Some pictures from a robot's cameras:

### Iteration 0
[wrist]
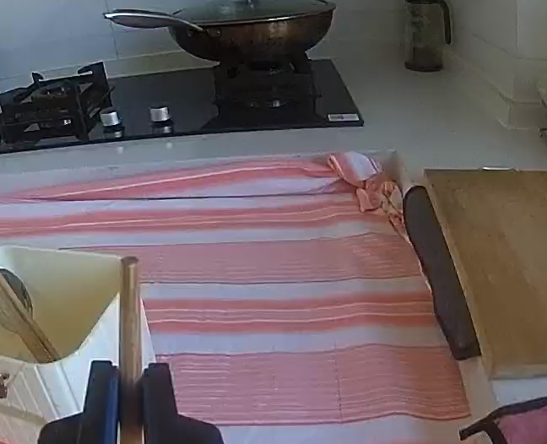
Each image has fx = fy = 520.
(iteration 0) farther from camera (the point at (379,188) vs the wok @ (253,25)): wok @ (253,25)

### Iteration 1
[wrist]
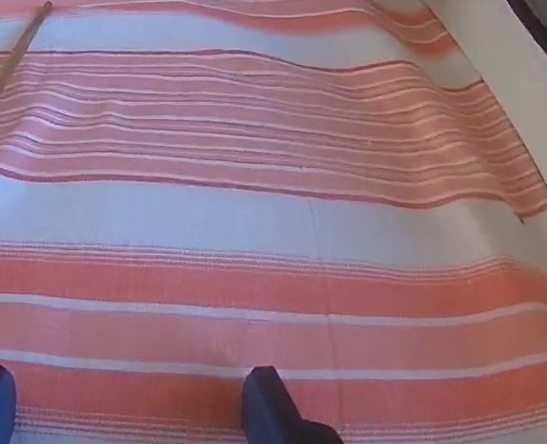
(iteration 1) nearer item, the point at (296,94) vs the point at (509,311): point at (509,311)

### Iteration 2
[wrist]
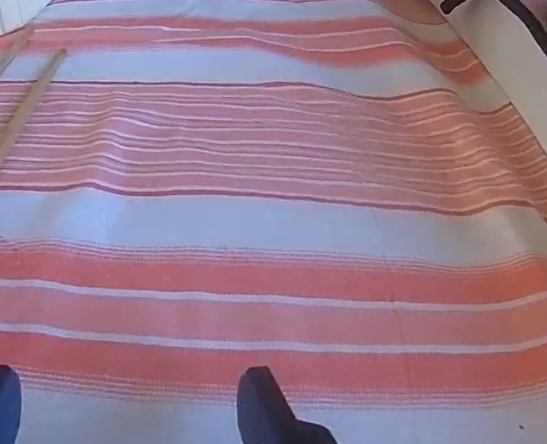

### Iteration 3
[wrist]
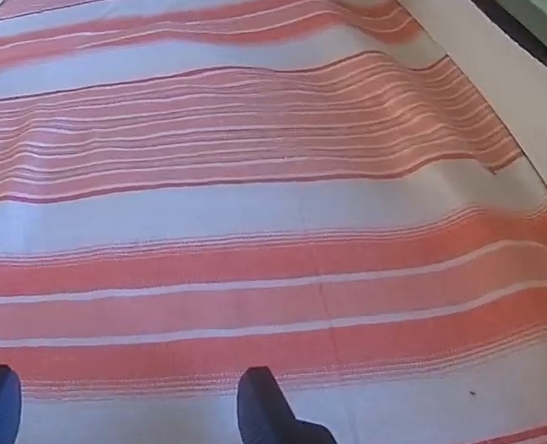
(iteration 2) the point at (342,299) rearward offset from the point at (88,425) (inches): 1.8
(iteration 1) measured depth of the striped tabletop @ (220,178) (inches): 6.7
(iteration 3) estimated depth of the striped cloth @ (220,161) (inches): 8.0
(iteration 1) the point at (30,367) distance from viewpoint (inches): 4.5
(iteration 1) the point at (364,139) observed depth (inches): 7.9
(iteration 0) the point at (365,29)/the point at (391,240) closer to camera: point at (391,240)
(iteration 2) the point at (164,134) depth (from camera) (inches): 8.5
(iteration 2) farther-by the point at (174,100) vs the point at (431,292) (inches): 2.3
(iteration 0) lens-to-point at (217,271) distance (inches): 22.8
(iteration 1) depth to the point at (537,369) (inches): 5.5
